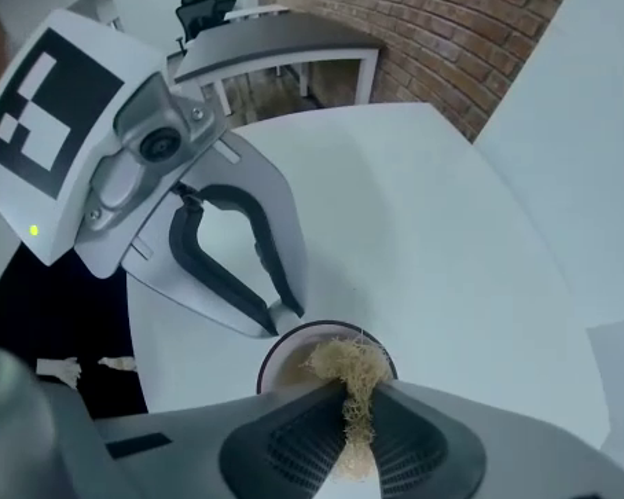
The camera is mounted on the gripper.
Straight-line distance, the cup at (283,356) to the spot at (241,375)? -> The distance is about 4.6 inches.
I need the actual distance from the spot at (232,105) to the spot at (249,362), not the on-screen one. -> Looks like 87.6 inches.
i need the depth for the cup at (283,356) -> Roughly 4.5 inches.
How far apart are the spot at (241,336) and the spot at (290,418) in real space, point to point? -> Estimated: 6.3 inches.
distance camera the spot at (290,418) -> It's roughly 2.5 inches from the lens.
